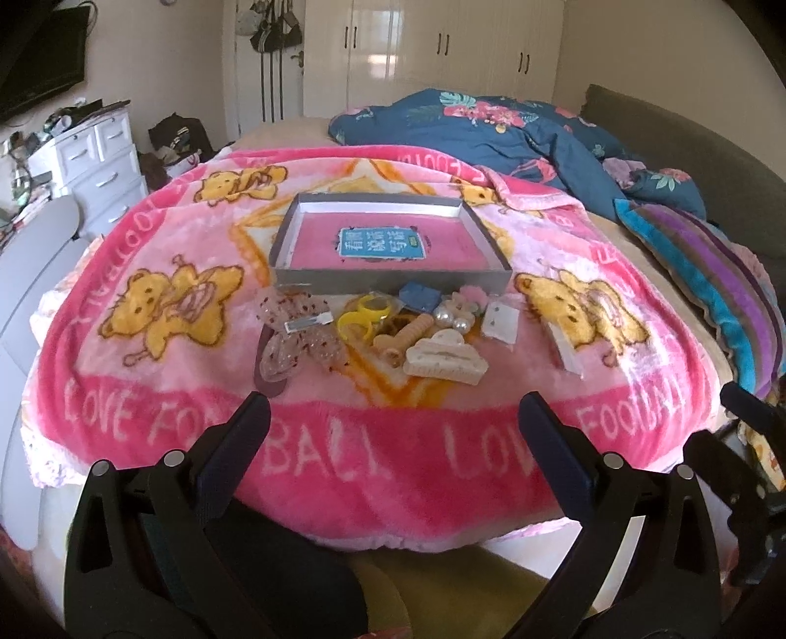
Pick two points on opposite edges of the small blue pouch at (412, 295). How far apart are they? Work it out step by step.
Real size ~ 4.6 cm
Edge pixels: (398, 290), (438, 305)
Apparent size = sqrt((438 - 398)**2 + (305 - 290)**2) = 43 px
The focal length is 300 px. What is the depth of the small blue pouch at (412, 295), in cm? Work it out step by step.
Distance = focal length * real size / apparent size = 300 * 4.6 / 43 = 32.1 cm
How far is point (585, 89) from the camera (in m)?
1.70
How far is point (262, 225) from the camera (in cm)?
46.0
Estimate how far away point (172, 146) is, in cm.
139.3
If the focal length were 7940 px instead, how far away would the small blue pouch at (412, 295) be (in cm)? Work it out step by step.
Distance = focal length * real size / apparent size = 7940 * 4.6 / 43 = 849.4 cm
